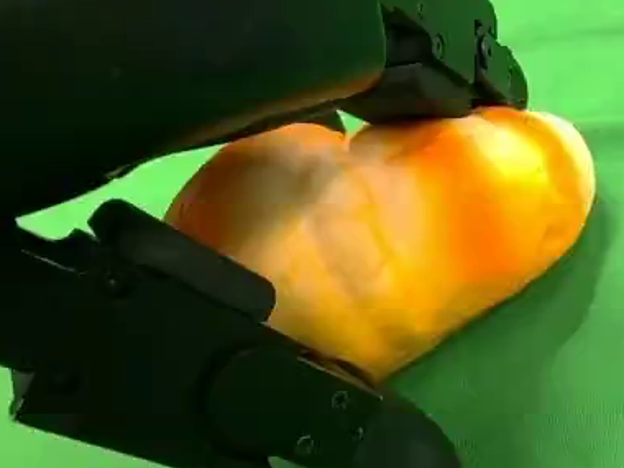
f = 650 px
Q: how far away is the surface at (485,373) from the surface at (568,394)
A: 1.9 centimeters
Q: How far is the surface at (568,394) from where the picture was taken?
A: 11.6 centimeters
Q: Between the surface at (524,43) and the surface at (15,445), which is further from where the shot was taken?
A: the surface at (524,43)
